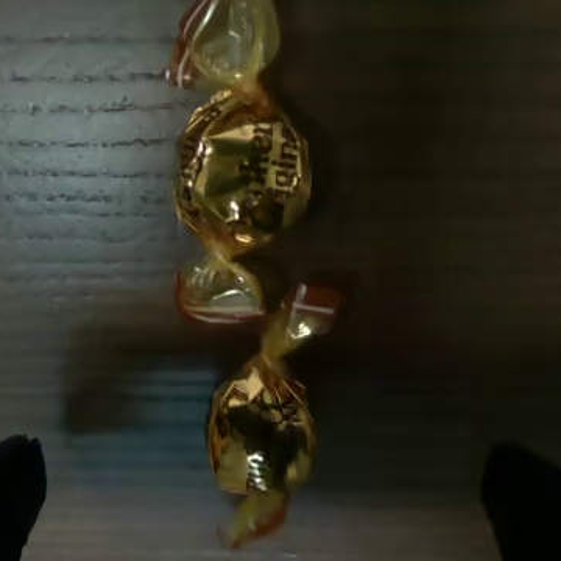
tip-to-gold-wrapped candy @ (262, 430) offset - 1 mm to the left, then 5 mm up, then 2 mm back
